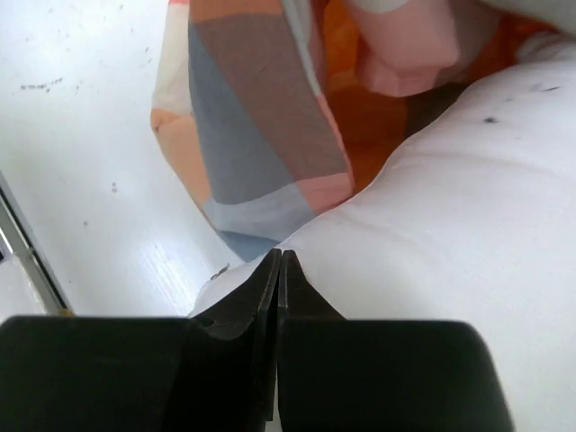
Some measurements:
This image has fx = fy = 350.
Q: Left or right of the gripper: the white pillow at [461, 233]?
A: Right.
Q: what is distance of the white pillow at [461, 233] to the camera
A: 0.141 metres.
